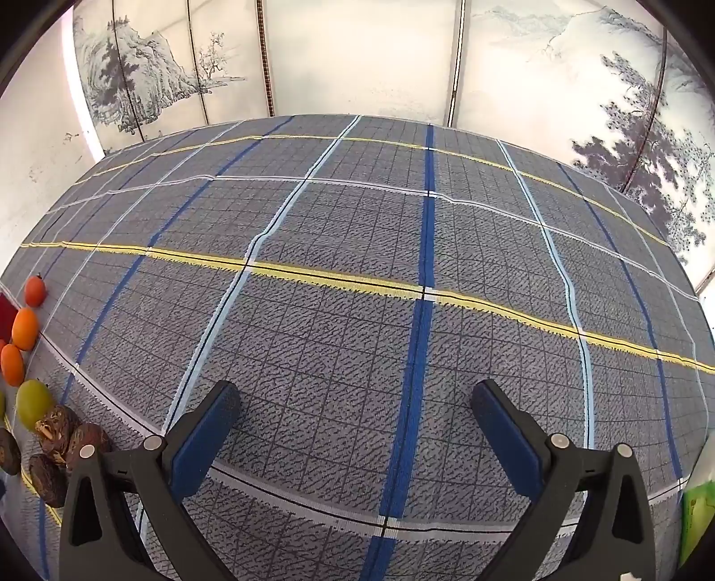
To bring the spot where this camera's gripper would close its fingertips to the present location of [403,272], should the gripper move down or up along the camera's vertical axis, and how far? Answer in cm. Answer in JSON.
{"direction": "up", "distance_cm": 5.4}

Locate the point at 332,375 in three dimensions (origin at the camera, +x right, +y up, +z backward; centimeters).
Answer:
(-1.0, -3.1, -11.8)

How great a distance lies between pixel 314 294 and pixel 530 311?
124mm

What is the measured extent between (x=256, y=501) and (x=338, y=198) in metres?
0.20

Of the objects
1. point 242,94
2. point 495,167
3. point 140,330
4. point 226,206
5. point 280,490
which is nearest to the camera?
point 280,490

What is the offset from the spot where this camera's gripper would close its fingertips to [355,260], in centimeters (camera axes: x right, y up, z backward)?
(-0.1, 6.2, -3.0)

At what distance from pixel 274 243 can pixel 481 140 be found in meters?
0.32

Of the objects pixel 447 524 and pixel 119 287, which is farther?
pixel 119 287

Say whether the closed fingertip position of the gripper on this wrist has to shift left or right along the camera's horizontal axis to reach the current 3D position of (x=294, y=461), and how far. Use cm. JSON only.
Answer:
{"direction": "left", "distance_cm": 2.6}

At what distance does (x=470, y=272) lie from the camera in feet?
0.50

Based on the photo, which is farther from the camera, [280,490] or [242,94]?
[242,94]

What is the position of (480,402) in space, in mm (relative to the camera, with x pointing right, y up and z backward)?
(51, -40, -99)

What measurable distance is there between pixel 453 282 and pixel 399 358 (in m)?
0.06

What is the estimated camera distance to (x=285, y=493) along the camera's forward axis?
3.42 inches

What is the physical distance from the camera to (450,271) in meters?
0.15

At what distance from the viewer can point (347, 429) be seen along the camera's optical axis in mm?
103

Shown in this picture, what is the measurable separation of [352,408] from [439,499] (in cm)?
5.4

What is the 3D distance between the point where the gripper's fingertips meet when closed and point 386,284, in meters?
0.05

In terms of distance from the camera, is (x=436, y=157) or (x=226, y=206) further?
(x=436, y=157)

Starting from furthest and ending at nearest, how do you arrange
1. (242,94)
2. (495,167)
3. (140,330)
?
(242,94) > (495,167) > (140,330)

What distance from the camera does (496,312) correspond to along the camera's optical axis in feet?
0.45

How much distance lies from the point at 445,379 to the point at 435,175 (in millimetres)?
188

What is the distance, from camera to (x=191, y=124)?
846mm

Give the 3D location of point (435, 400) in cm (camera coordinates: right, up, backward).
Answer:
(3.5, -4.2, -11.0)

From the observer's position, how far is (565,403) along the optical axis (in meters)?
0.10

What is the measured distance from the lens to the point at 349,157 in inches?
9.63

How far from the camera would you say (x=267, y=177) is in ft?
0.74
